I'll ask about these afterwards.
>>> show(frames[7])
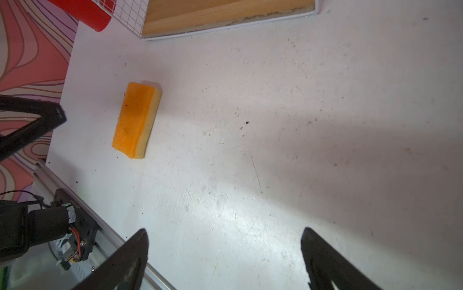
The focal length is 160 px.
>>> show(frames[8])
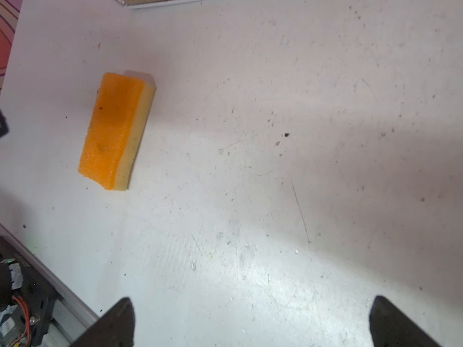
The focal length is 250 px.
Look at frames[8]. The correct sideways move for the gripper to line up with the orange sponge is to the left.
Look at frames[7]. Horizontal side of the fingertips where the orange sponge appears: left
